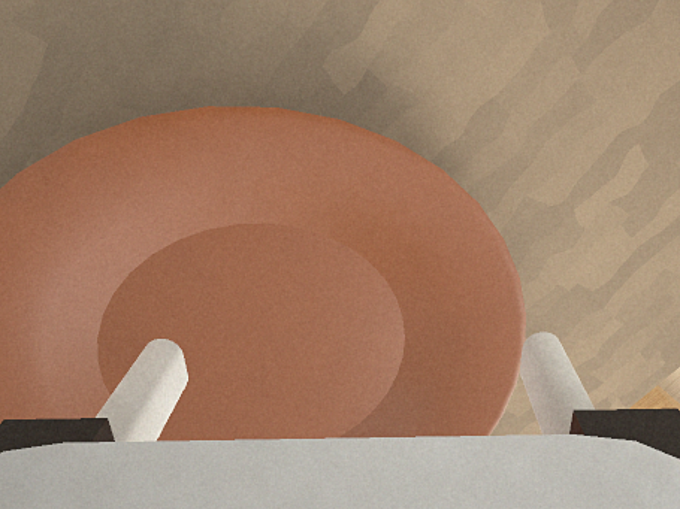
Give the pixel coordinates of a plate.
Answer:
(238,270)

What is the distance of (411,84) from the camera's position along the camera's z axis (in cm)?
17.6

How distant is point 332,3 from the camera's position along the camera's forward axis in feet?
0.53

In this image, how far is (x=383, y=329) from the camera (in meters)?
0.21

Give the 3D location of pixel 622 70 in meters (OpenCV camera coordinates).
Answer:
(0.096, -0.063, 0.182)

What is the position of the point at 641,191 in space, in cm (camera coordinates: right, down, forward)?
(11.8, -2.5, 20.6)

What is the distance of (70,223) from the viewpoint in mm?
167

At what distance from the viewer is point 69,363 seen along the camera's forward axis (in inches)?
7.83

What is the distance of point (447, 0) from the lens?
6.51 inches

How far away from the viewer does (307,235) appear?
0.19 m

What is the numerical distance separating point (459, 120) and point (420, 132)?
0.01 meters

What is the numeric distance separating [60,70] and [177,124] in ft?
0.13

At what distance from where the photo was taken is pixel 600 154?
0.20 m
